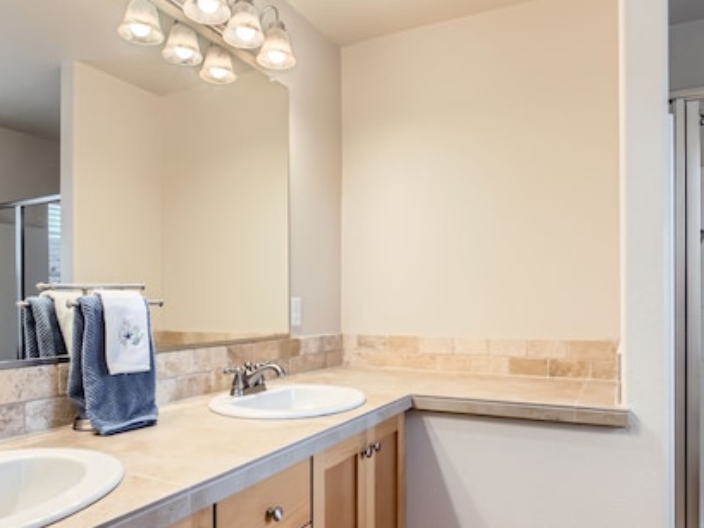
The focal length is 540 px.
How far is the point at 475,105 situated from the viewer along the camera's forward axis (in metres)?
2.23

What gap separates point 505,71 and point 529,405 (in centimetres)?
135

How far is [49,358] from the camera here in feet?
4.06

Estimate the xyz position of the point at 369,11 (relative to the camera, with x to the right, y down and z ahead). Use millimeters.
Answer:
(69, -1011, 2241)

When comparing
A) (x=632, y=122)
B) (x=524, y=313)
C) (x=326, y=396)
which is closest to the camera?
(x=632, y=122)

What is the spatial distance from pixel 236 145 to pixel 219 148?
0.09 metres

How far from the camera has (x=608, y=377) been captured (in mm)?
1939

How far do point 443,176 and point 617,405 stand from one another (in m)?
1.15

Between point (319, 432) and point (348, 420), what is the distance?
136 mm

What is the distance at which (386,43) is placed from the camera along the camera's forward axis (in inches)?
96.0

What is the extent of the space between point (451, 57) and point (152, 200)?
1381mm

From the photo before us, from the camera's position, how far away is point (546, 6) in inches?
84.2

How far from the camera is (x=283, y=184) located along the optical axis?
83.5 inches

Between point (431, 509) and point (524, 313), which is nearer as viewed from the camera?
point (431, 509)

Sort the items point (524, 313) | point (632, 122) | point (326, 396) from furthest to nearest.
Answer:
point (524, 313) > point (326, 396) > point (632, 122)

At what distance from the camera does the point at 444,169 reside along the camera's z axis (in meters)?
2.27

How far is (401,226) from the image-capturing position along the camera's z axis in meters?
2.34

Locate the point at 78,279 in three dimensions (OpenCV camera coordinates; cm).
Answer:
(-69, 4, 135)

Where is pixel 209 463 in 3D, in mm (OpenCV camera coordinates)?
(-268, 375, 985)

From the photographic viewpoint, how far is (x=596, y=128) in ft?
6.63

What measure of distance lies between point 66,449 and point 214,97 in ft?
4.20
